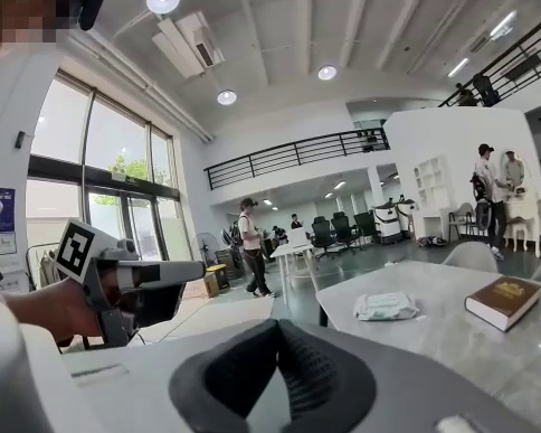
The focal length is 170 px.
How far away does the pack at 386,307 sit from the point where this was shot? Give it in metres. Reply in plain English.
The depth is 0.42 metres.

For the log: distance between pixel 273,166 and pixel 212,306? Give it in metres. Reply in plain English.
Best guess: 4.41 metres.

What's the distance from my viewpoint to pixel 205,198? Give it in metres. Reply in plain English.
Estimated at 5.30 metres.

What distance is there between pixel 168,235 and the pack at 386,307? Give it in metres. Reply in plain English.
It comes to 4.39 metres.

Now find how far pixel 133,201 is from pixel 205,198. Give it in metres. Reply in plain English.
Close to 2.47 metres.

